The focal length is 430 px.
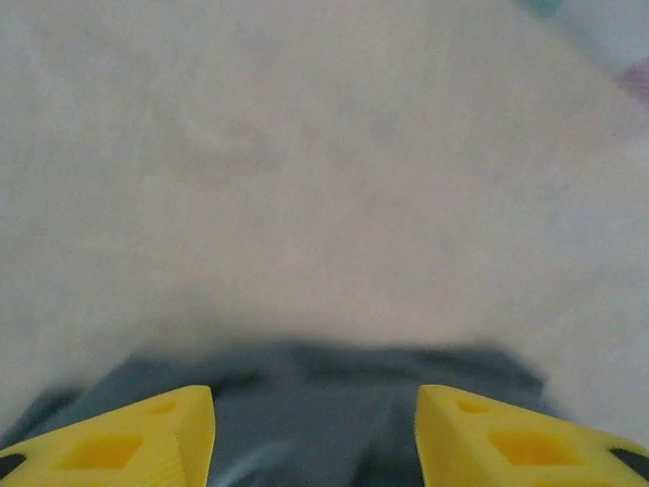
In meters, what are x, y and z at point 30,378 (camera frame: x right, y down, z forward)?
(-0.163, 0.075, 0.228)

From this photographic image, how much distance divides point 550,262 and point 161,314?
0.291 metres

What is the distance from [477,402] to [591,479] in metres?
0.024

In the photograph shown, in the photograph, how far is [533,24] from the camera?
1.190 ft

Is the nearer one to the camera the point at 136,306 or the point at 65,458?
the point at 65,458

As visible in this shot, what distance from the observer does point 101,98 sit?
10.08 inches

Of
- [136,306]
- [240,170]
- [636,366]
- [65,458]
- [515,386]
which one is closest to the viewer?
[65,458]

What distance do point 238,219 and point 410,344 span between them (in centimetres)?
14.5

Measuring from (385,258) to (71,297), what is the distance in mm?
198

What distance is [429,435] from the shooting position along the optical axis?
0.278 feet

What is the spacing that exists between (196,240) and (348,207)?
4.10 inches

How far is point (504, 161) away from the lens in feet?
1.110

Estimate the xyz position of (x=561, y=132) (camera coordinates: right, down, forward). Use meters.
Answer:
(0.197, -0.093, 0.358)

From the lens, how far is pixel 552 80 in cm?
36.2

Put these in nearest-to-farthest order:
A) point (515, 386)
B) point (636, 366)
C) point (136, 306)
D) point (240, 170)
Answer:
point (136, 306)
point (240, 170)
point (515, 386)
point (636, 366)

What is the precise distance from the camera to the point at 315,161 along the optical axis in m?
0.292

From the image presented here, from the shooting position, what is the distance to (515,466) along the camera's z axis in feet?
0.199

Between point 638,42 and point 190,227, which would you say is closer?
point 190,227

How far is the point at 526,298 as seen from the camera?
0.330m

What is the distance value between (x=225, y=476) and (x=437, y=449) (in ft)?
0.655

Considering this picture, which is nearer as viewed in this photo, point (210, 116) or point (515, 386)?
point (210, 116)

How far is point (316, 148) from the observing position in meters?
0.293

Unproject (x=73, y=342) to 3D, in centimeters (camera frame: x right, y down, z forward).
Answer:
(-14.3, 5.7, 23.6)
